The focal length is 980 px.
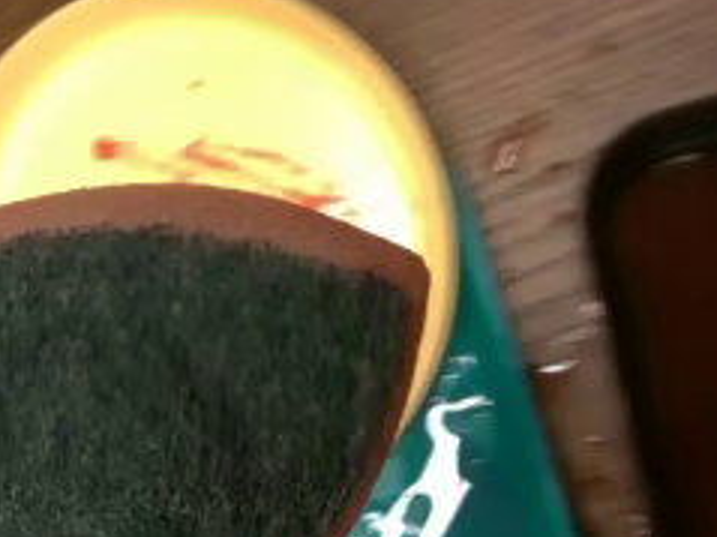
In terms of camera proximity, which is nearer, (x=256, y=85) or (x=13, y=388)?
(x=13, y=388)

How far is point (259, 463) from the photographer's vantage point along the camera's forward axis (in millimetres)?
85

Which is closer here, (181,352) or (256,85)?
(181,352)

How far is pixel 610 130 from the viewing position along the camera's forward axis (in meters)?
0.328

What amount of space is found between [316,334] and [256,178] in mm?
257

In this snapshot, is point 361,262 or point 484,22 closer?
point 361,262

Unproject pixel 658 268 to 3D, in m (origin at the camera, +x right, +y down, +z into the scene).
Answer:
(0.086, 0.001, 0.319)

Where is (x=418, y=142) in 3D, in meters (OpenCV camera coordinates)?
(0.016, -0.038, 0.317)

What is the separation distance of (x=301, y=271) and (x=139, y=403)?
0.018 metres

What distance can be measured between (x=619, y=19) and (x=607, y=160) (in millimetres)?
46

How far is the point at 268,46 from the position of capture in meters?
0.326

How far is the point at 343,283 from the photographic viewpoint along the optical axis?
87mm

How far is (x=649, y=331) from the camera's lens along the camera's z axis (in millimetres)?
318

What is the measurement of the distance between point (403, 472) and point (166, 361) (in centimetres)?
25.7

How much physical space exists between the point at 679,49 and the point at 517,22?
4.8cm

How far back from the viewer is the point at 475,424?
32.6 cm

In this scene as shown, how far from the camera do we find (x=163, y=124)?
34.1 centimetres

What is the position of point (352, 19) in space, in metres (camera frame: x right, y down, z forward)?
(-0.004, -0.085, 0.349)

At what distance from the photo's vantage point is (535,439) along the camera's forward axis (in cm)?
31.9

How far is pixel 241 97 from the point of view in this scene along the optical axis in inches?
13.17
